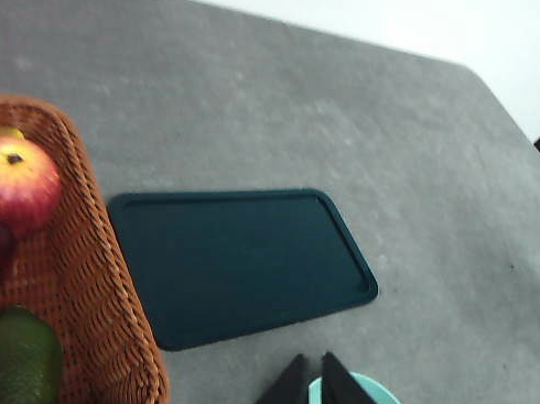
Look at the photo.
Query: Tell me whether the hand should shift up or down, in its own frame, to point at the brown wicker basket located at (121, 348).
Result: down
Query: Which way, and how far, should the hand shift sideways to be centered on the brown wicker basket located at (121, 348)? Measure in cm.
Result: left: 13.4
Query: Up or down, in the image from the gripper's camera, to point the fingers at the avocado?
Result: down
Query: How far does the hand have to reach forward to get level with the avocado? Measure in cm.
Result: 14.4
